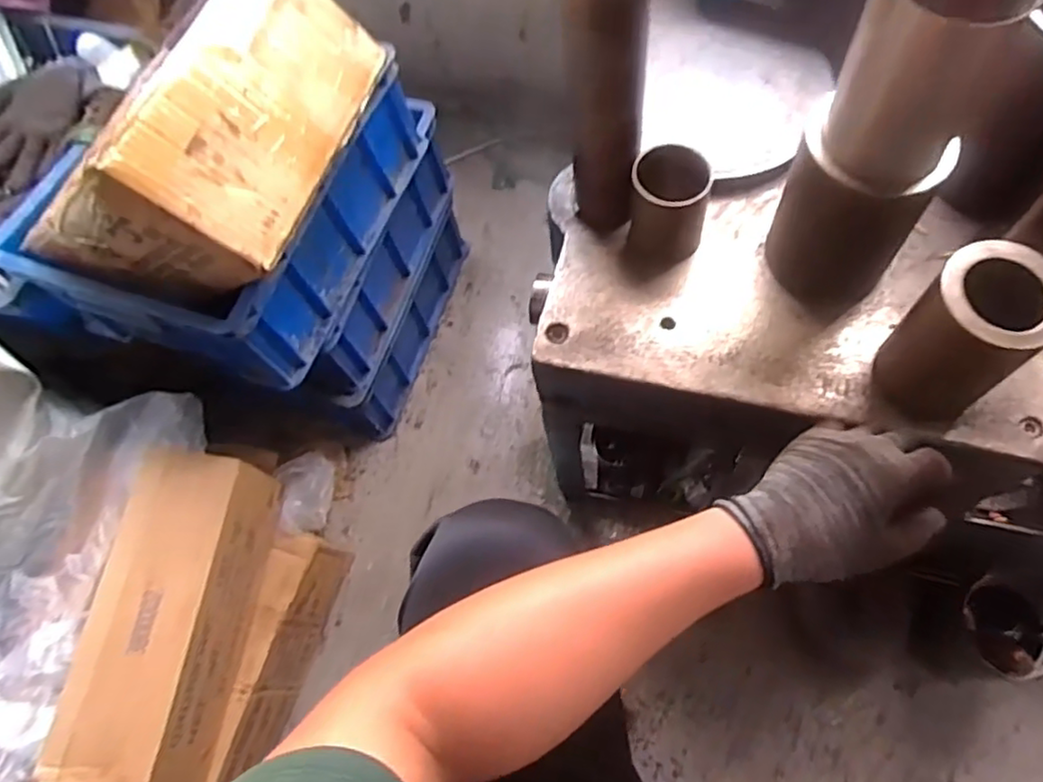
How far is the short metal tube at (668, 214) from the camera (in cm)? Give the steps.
Edge pixels: (673, 143), (660, 269)
Actual size ≈ 11.6 cm
Size in the image = √((673 - 660)² + (269 - 143)²) = 127 px
Focal length ≈ 660 px
Depth = focal length × actual size / size in the image = 660 × 11.6 / 127 = 60.3 cm
